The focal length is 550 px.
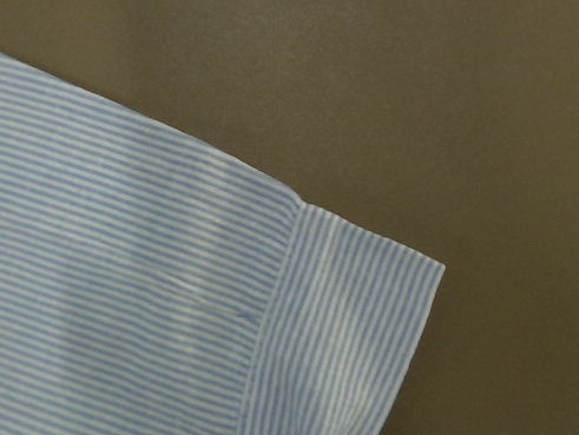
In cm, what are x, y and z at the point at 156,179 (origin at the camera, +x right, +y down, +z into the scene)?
(-4.2, -1.2, 17.1)

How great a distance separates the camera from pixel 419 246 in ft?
0.555

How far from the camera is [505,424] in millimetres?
167

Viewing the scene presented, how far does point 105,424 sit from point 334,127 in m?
0.115

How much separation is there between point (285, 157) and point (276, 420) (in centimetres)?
8.0

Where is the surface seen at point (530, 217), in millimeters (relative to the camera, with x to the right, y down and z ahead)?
(73, 0, 170)

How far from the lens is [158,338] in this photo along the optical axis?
0.554ft

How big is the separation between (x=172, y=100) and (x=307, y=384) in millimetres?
97

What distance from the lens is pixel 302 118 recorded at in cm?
17.2

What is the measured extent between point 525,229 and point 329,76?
0.076 meters

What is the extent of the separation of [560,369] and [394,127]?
8.9cm

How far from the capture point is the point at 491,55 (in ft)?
0.558

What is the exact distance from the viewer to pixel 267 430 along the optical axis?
164mm

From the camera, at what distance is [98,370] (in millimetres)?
167

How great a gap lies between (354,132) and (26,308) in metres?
0.116

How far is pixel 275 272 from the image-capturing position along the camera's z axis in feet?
0.560

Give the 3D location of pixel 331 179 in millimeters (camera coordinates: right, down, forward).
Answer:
(13, -12, 170)

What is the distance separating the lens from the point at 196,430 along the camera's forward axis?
0.546 ft
